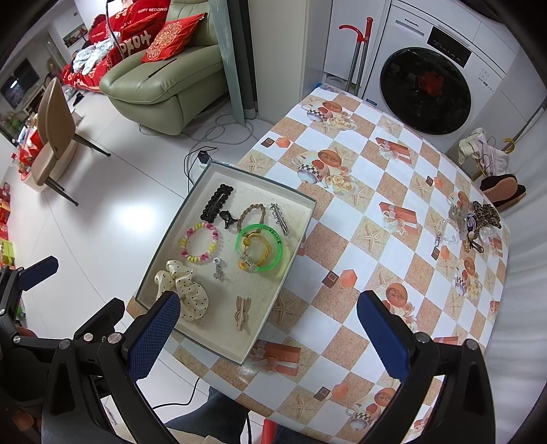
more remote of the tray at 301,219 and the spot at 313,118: The spot at 313,118
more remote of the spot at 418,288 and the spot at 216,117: The spot at 216,117
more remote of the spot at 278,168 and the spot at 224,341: The spot at 278,168
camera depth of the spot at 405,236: 35.2 centimetres
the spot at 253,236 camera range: 35.7 centimetres
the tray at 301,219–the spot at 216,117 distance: 115.7 centimetres
